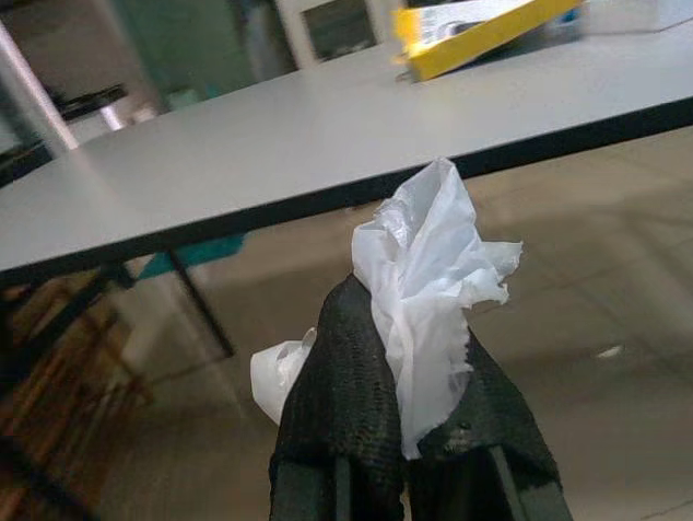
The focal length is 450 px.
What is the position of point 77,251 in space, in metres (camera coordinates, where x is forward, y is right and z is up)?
(0.383, -0.234, 0.008)

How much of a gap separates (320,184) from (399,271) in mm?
266

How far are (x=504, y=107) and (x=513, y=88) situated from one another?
54 millimetres

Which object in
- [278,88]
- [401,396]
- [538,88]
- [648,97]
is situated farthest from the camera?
[278,88]

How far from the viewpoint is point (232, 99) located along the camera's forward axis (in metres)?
0.818

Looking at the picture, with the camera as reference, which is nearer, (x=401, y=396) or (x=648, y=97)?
(x=401, y=396)

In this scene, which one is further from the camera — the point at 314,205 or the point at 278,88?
the point at 278,88

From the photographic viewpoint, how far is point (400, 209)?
8.8 centimetres

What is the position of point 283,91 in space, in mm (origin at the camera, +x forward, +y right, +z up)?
(718, -102, 275)

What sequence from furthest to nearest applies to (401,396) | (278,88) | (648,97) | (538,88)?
(278,88) → (538,88) → (648,97) → (401,396)

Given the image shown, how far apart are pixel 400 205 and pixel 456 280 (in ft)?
0.077

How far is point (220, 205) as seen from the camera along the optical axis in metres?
0.359

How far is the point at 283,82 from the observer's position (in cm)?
79.6

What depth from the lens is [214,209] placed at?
0.353m

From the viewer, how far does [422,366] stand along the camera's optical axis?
0.208 ft

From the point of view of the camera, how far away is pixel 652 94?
29.0 cm

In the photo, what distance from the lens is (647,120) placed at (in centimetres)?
28.3

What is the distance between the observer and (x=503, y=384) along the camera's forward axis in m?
0.064

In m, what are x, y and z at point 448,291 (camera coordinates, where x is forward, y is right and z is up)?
(0.070, 0.016, -0.005)

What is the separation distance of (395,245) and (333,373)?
1.06 inches

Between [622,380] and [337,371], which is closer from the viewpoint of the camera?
[337,371]

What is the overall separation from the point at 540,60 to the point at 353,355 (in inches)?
18.36

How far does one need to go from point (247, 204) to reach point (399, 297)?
0.291 metres
